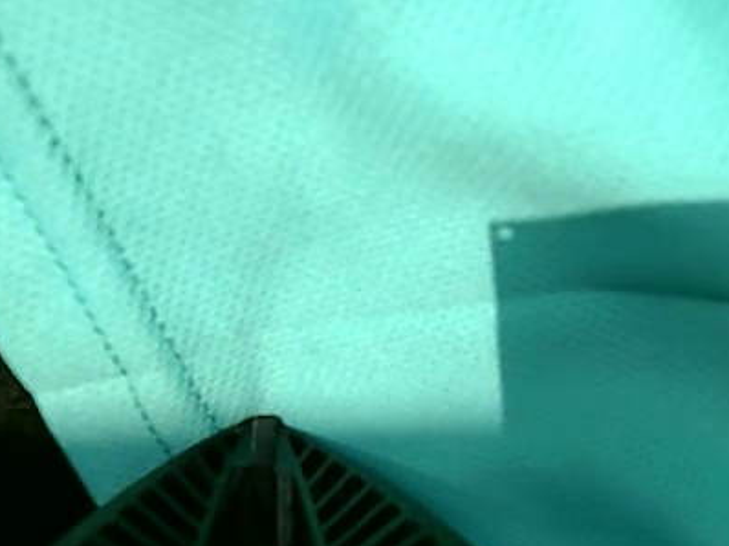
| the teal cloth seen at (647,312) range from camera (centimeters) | 12.7 |
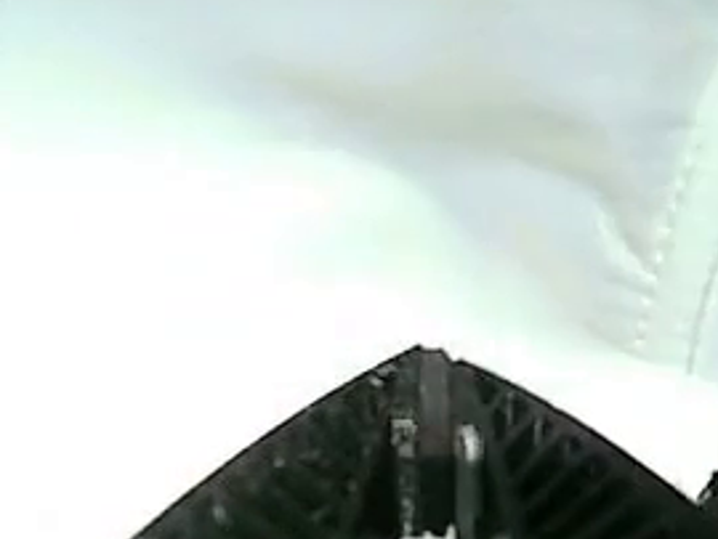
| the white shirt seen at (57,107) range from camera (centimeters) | 16.4 |
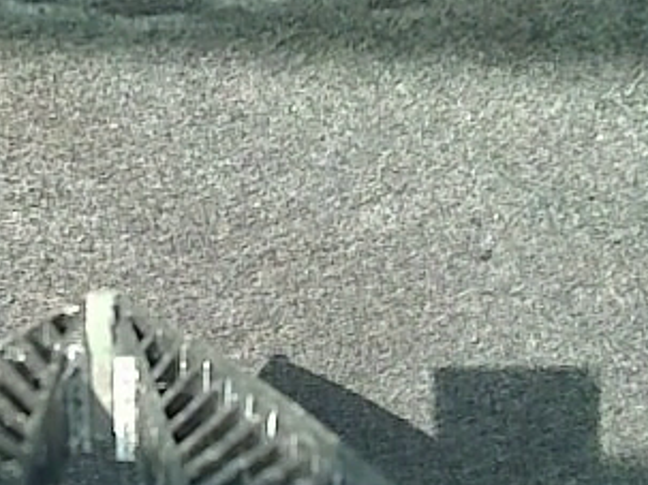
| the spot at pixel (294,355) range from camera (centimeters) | 21.3 |
